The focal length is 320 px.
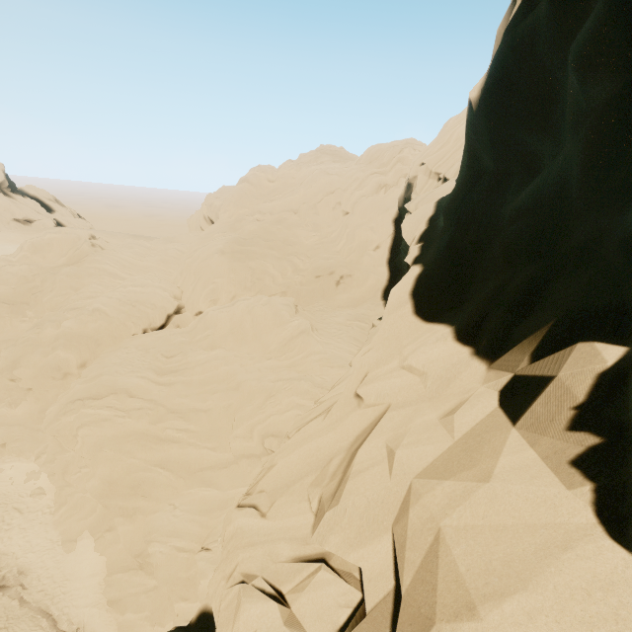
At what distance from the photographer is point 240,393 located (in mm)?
20625

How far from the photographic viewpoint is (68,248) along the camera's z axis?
34.8 m

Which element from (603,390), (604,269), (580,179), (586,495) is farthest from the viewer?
(580,179)

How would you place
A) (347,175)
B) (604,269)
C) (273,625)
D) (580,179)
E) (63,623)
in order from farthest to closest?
(347,175) > (63,623) > (273,625) > (580,179) > (604,269)

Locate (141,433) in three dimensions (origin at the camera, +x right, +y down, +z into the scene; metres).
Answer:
(-10.89, 7.31, 19.75)

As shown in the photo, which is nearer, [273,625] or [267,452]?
[273,625]

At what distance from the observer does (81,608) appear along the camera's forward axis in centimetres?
1761

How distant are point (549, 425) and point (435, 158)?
64.5ft

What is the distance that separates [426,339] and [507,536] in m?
4.14

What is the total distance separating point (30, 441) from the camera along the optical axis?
1022 inches

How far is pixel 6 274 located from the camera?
33406 mm

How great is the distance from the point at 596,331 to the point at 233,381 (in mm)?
19997

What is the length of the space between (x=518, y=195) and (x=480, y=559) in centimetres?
553

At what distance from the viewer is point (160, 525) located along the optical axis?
681 inches

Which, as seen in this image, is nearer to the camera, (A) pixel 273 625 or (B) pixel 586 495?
(B) pixel 586 495

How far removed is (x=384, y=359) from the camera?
24.2 feet

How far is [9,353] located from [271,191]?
28.6 meters

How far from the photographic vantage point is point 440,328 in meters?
6.79

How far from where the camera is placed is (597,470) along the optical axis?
2871 mm

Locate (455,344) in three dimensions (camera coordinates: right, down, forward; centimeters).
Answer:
(281, 57, 636)

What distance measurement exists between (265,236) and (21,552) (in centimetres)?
2946

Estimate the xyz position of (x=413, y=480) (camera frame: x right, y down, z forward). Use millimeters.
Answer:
(1351, 2284, 4391)

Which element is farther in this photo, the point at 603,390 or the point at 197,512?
the point at 197,512
